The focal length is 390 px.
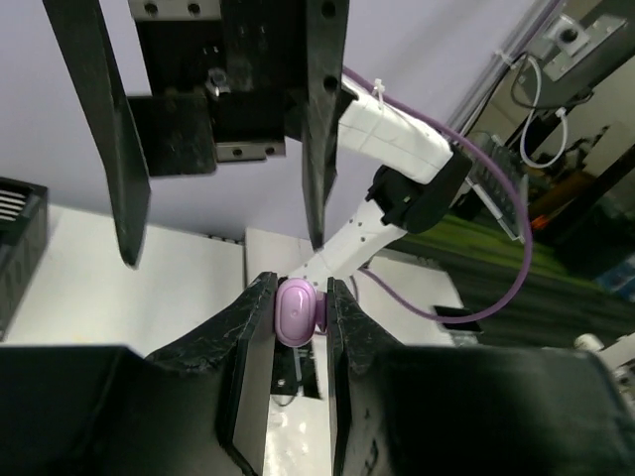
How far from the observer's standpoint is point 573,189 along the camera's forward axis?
3.747m

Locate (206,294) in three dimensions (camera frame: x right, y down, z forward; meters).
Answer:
(-0.207, 0.098, 0.729)

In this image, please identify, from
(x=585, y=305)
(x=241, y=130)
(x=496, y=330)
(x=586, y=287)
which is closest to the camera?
(x=241, y=130)

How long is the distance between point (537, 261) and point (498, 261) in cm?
64.2

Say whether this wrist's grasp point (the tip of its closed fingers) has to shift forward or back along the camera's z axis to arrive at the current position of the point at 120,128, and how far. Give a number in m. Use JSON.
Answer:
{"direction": "forward", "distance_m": 0.026}

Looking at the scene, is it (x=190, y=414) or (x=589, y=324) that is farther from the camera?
(x=589, y=324)

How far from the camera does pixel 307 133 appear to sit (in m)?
0.192

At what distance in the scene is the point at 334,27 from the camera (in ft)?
0.602

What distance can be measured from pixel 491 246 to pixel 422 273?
250.0cm

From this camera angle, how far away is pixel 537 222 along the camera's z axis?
388.6cm

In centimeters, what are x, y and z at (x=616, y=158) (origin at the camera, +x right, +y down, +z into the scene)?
(279.8, -78.0, 360.3)

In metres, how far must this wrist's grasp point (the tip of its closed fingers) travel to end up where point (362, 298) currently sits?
0.761

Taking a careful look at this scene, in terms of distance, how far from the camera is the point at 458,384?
3.2cm

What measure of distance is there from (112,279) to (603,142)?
4474 millimetres

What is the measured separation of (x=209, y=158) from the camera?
0.235 meters

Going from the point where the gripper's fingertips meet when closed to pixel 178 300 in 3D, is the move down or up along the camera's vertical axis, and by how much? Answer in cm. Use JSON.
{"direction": "down", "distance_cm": 8.9}

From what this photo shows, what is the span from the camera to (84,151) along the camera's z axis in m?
0.701

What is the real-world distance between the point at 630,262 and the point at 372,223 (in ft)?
12.675

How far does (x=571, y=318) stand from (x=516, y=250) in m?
0.719

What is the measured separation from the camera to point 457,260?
286.4 cm

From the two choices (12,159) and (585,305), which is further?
(585,305)

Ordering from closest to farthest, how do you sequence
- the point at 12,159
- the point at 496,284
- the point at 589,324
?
the point at 12,159
the point at 496,284
the point at 589,324

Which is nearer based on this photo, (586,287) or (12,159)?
(12,159)

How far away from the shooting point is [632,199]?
329.7 cm

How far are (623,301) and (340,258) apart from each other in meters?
4.265

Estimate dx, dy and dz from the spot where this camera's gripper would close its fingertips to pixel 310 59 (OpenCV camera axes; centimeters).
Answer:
(0.2, -10.4, 3.6)

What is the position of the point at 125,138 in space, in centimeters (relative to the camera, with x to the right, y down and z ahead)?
(-8.9, -4.8, 17.9)
